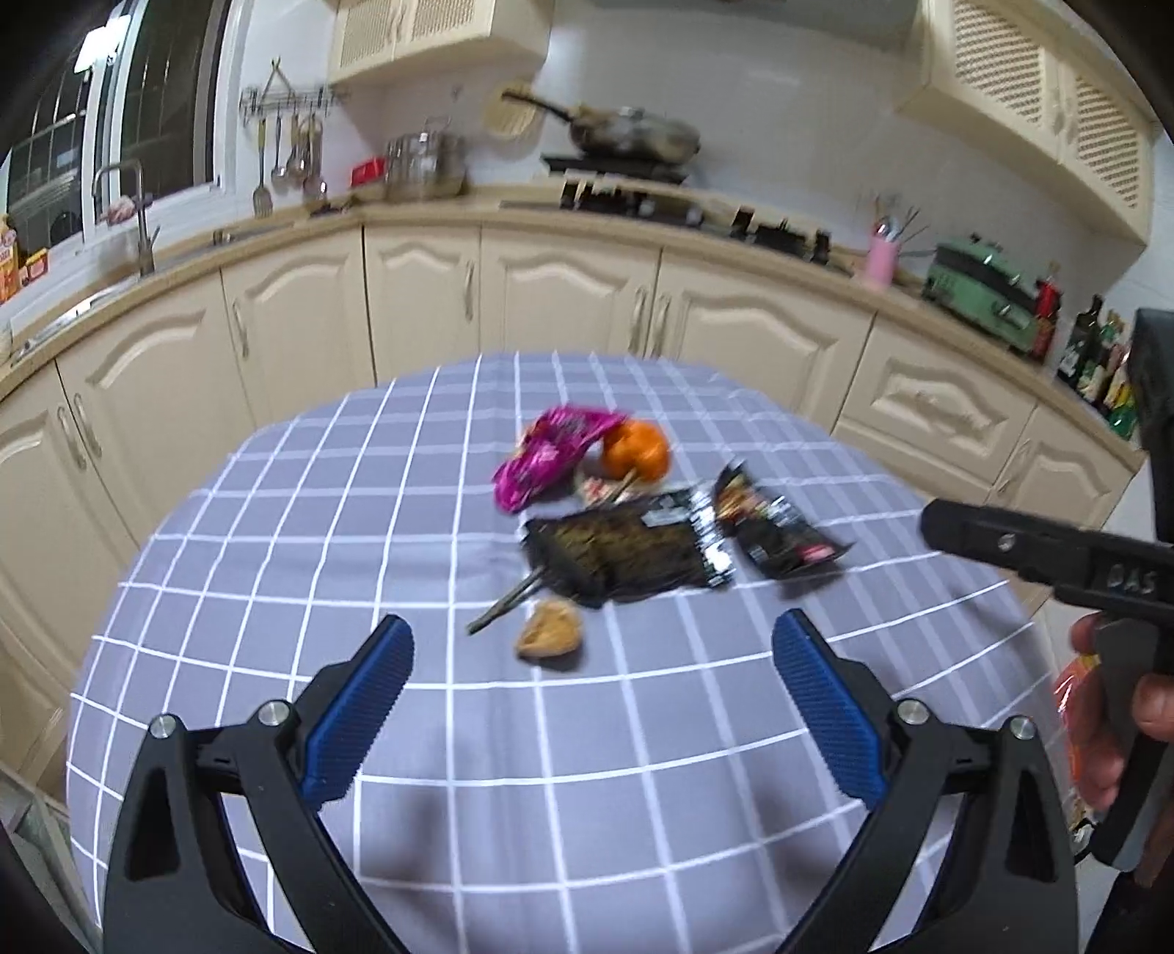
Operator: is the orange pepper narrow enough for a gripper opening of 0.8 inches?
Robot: No
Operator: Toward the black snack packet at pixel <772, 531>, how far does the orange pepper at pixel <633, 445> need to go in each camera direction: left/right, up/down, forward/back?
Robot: Right 2.8 inches; down 1.7 inches; back 0.6 inches
